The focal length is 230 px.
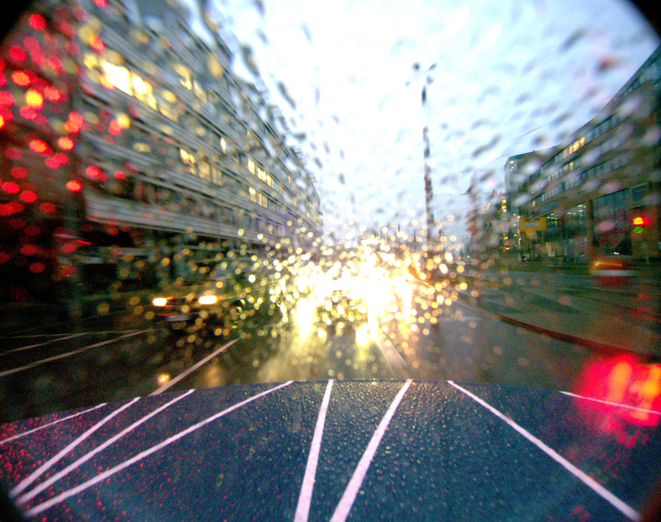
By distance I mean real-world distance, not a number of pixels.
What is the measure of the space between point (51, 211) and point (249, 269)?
12.8 metres

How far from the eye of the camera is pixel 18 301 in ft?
43.5

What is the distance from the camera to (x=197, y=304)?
16.8 ft

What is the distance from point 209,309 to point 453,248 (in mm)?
59796

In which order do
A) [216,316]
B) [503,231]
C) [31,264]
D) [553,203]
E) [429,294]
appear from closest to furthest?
[216,316] < [429,294] < [31,264] < [503,231] < [553,203]

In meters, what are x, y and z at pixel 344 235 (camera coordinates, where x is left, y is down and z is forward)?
(-0.45, -0.96, 7.96)

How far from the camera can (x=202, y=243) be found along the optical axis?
20.4m

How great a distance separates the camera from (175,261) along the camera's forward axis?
1691 centimetres

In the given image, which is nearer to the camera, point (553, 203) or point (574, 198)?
point (574, 198)

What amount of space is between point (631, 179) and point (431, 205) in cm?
3991

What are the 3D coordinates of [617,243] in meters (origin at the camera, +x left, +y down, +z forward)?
(-43.21, -2.98, 35.15)

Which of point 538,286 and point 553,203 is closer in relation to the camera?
point 538,286

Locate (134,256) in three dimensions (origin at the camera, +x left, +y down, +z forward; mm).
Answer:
(13345, -512, 15724)

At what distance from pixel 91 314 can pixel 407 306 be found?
13490mm

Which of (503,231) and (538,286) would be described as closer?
(538,286)

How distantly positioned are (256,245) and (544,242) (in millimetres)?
64140

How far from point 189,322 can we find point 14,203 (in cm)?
1213

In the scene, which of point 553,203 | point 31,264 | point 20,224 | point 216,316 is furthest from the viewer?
point 553,203

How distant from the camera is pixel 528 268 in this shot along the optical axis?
87.4ft

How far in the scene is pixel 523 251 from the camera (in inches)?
2518

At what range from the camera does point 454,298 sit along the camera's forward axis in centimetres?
919

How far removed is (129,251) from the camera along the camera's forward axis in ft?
50.6

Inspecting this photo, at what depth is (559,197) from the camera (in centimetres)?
4723
